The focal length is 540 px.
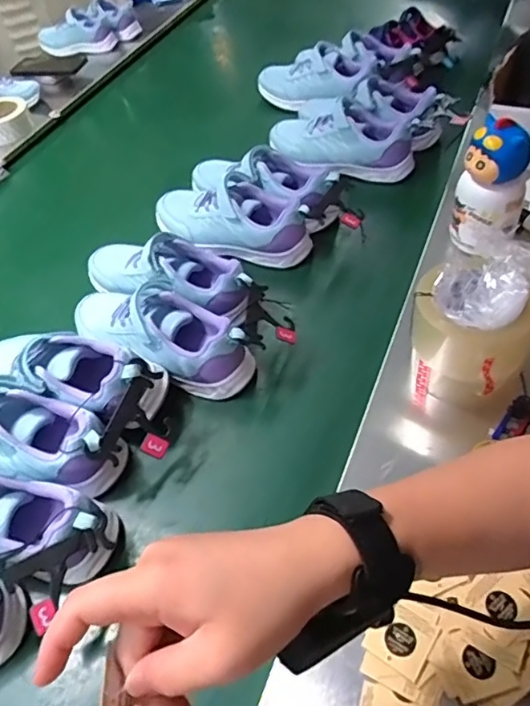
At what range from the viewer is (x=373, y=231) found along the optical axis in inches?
30.48

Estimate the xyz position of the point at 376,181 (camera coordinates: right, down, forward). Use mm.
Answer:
(169, -259, 816)

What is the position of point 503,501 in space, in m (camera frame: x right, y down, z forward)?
(0.128, 0.080, 0.289)

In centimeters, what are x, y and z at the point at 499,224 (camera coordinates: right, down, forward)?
(26.5, -14.6, 60.9)

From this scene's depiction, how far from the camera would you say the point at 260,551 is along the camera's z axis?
0.813 ft

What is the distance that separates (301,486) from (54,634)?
34.2cm

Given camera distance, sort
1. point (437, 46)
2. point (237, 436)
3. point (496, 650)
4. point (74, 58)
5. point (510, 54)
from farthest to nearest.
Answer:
1. point (74, 58)
2. point (437, 46)
3. point (510, 54)
4. point (237, 436)
5. point (496, 650)

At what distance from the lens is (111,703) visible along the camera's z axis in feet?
0.776

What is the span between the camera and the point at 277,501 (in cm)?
53.8

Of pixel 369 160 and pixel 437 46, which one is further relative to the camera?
pixel 437 46

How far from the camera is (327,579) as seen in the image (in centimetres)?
24.6

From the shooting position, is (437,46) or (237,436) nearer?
(237,436)

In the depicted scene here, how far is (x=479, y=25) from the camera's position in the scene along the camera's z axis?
3.968 feet

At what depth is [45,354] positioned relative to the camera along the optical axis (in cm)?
58.7

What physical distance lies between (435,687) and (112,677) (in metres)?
0.257

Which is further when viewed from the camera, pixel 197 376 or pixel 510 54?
pixel 510 54

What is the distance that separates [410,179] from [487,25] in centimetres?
66.5

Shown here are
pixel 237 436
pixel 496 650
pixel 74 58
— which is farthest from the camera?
pixel 74 58

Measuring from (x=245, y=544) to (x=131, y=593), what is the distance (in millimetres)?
54

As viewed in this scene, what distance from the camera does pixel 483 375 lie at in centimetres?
47.3

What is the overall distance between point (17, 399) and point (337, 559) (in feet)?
1.429

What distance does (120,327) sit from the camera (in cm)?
61.8

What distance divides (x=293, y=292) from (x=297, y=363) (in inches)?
5.25
